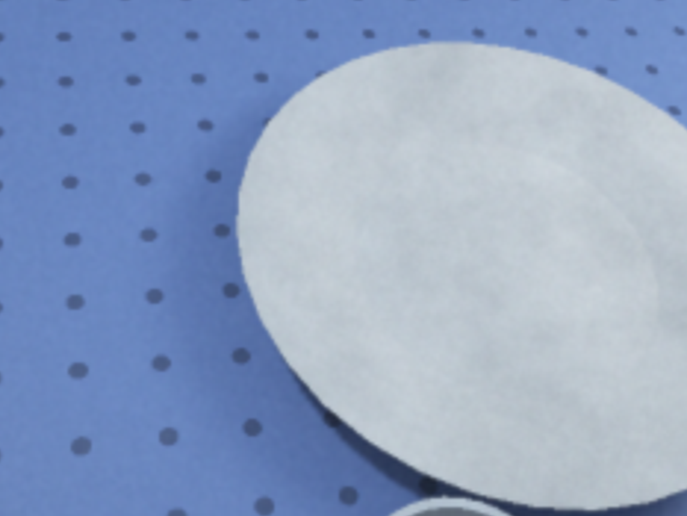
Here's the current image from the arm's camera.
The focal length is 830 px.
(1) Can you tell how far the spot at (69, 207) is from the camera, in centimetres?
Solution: 38.6 cm.
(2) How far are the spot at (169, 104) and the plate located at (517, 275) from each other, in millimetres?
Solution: 196 mm.
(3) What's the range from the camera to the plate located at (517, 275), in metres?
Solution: 0.401 m.
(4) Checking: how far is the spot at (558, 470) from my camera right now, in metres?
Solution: 0.328 m.
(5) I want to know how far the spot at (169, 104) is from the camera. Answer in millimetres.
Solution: 434 mm.
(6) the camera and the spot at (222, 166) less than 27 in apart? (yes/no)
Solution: Yes.
